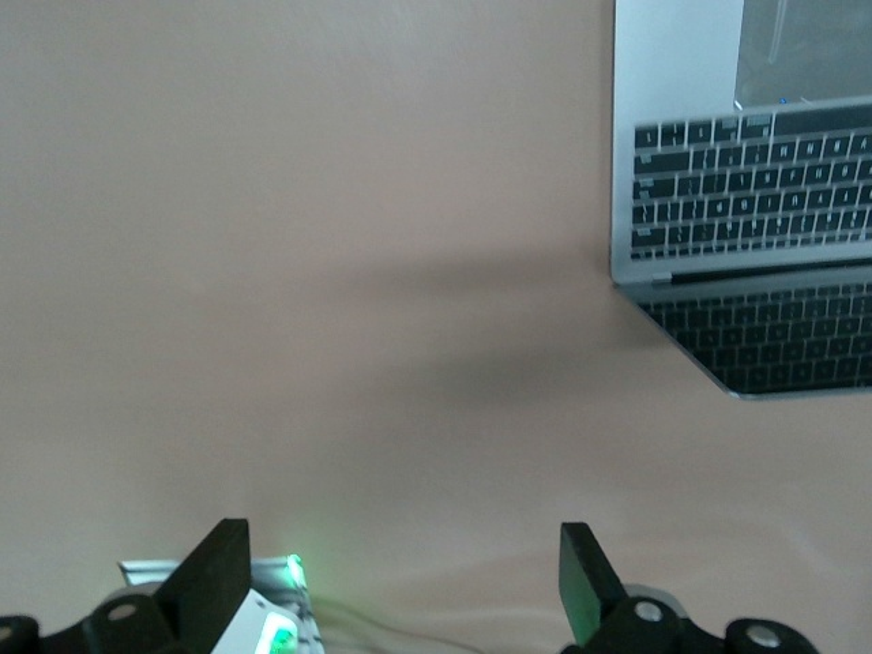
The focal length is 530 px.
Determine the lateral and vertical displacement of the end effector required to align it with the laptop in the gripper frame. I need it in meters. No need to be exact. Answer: 0.22 to the right and 0.21 up
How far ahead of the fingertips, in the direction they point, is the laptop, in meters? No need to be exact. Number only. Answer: 0.23
